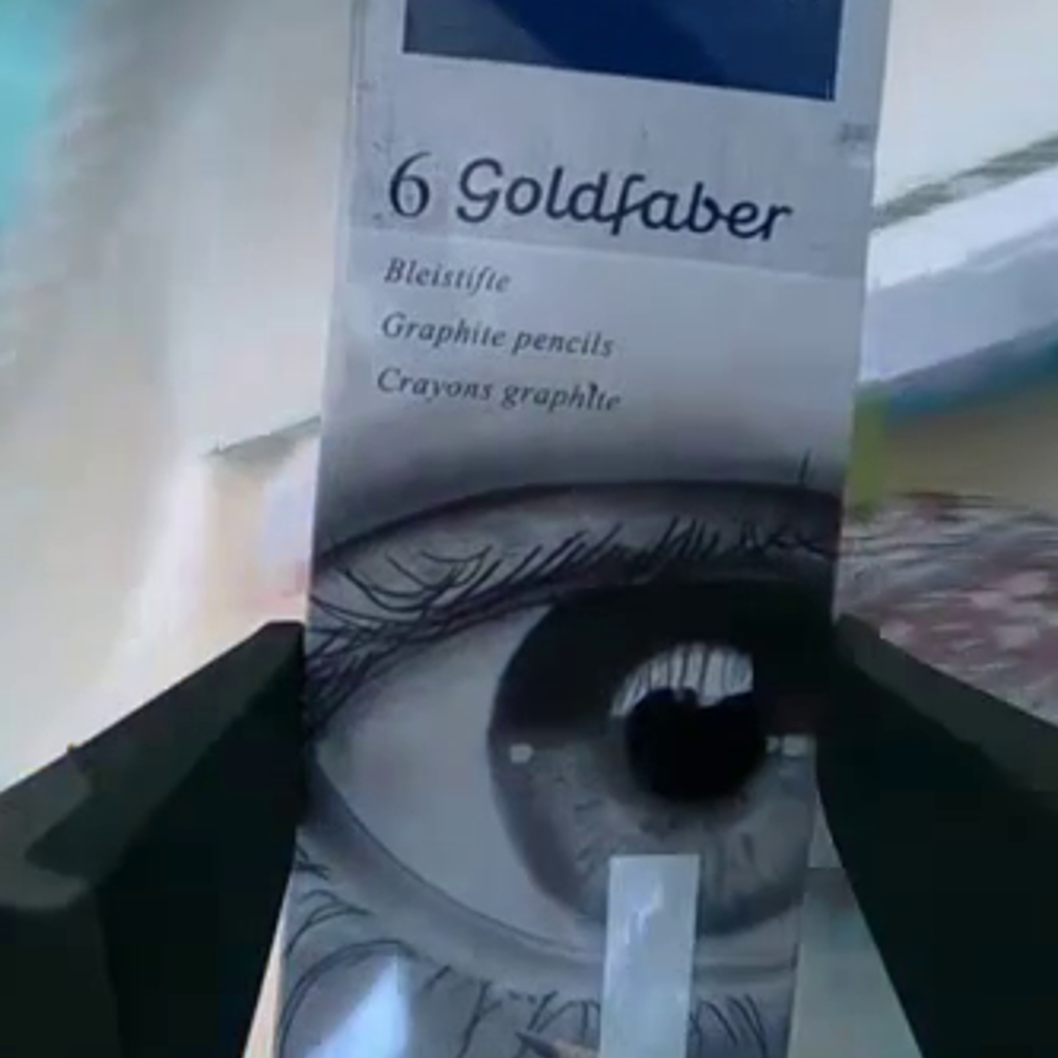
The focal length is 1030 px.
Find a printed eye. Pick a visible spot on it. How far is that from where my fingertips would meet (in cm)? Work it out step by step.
Where the fingertips would meet: at (574, 673), depth ≈ 10.9 cm
Printed eye: at (570, 637), depth ≈ 9.6 cm
Ahead = object depth - fingertip depth = 9.6 - 10.9 = -1.3 cm
Right of the fingertips ≈ -0.2 cm
Down from the fingertips ≈ -0.6 cm
Distance = √(ahead² + right² + down²) = √((-1.3)² + (-0.2)² + (-0.6)²) = 1.4 cm
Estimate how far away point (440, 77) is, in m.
0.093
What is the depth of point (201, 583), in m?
0.278
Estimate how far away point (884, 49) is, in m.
0.095
